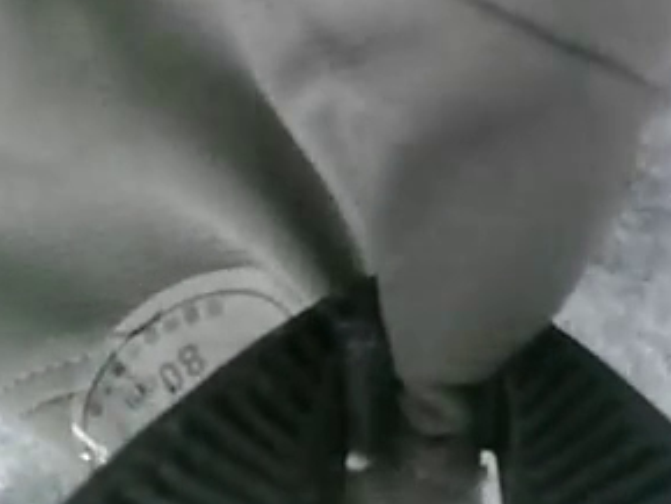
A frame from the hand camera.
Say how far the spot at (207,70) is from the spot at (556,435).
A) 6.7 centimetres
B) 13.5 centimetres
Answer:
A
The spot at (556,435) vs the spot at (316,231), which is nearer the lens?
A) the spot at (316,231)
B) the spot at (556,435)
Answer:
B
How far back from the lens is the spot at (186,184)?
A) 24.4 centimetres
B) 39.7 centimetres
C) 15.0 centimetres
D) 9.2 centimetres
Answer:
C
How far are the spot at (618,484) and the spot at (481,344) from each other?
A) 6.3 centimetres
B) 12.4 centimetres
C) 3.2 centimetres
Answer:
C
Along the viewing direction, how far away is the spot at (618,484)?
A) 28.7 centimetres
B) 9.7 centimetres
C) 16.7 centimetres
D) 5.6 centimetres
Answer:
B
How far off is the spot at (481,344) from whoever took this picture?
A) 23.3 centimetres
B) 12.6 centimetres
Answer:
B
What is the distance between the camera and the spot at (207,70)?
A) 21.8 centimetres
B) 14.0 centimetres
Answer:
B
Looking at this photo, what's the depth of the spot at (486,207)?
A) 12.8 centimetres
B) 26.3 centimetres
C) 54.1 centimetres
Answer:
A
